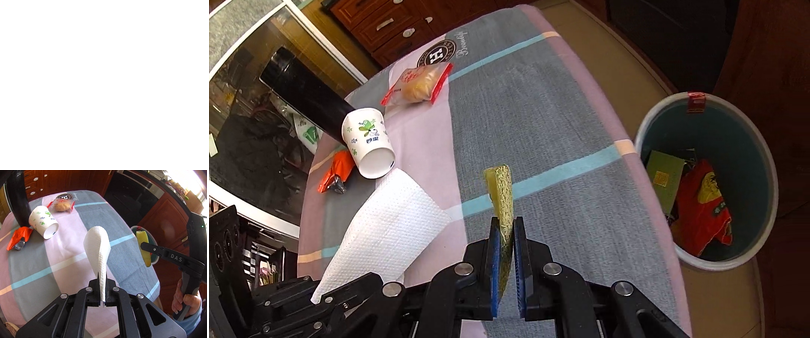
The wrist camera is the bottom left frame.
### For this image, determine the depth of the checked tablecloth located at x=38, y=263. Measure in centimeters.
15.3 cm.

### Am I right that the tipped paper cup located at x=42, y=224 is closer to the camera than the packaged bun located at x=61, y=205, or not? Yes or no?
Yes.

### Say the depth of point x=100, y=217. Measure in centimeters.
27.2 cm.

